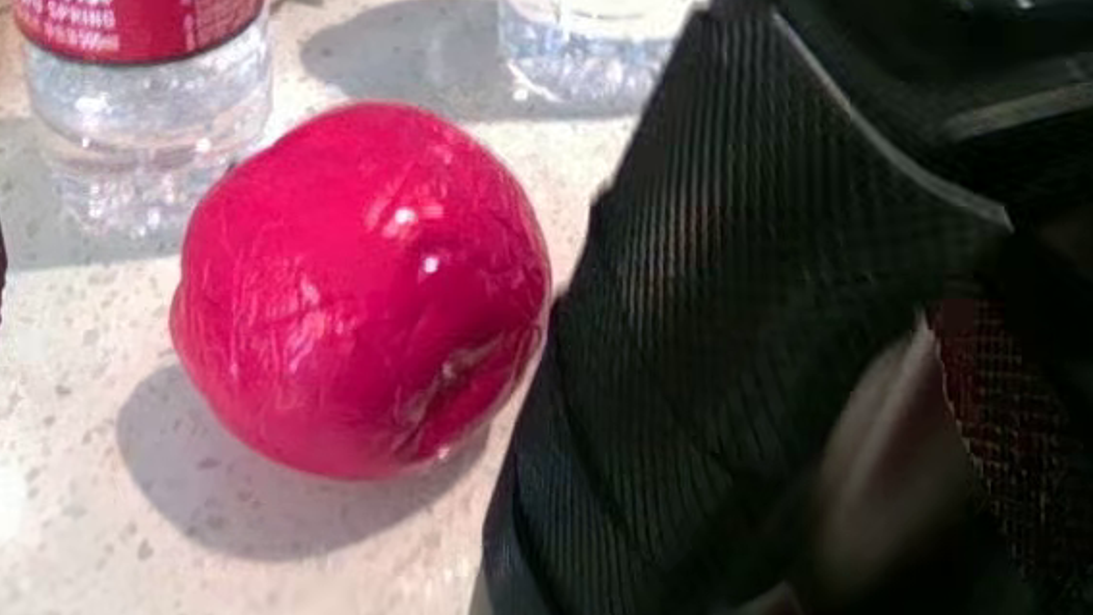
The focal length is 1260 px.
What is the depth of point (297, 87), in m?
0.388
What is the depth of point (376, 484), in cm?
28.2
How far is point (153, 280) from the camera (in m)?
0.327
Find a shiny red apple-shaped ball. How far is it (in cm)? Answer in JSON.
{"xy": [369, 276], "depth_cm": 23.9}
